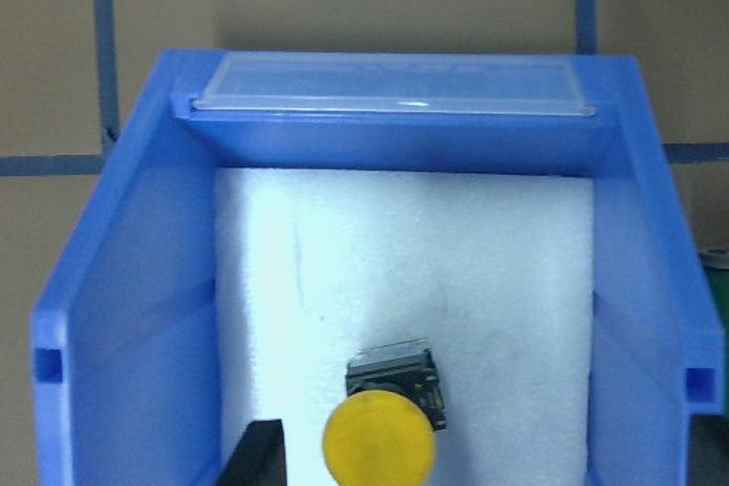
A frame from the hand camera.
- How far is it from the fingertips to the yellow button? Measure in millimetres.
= 69
